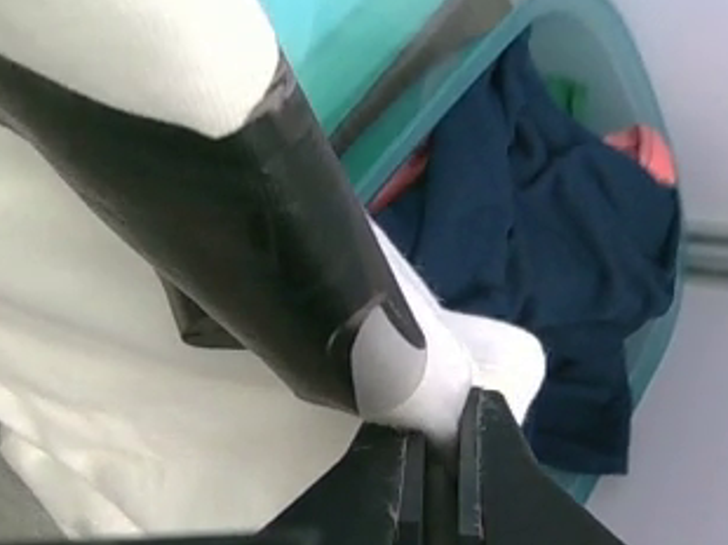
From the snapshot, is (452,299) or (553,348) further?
(553,348)

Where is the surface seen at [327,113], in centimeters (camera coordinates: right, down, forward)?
(-1.6, -7.5, 44.0)

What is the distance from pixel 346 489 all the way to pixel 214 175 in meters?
0.036

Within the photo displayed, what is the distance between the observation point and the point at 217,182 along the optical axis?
0.101m

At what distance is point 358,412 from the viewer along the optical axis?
117 millimetres

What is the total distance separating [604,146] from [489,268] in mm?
117

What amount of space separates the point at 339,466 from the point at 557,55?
0.405 m

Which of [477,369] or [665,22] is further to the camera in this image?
[665,22]

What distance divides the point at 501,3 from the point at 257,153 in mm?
455

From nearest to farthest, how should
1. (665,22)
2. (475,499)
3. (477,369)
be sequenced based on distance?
(475,499)
(477,369)
(665,22)

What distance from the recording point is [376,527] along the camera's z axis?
0.284ft

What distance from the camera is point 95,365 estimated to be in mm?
164

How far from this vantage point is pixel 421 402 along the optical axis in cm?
11.7

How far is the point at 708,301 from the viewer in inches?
22.15

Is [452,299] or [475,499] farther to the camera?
[452,299]

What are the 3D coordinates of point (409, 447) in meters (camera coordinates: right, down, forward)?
(0.006, 0.022, 0.113)

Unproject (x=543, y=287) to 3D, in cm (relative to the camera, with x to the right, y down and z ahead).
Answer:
(8.4, 0.7, 42.4)

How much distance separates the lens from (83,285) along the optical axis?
14.8 centimetres

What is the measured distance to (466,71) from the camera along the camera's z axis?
1.288 ft

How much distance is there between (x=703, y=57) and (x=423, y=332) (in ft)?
1.370

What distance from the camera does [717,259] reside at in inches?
21.89

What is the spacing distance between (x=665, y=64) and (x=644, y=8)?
0.036 metres

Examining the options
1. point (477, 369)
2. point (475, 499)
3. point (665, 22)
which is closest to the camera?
point (475, 499)
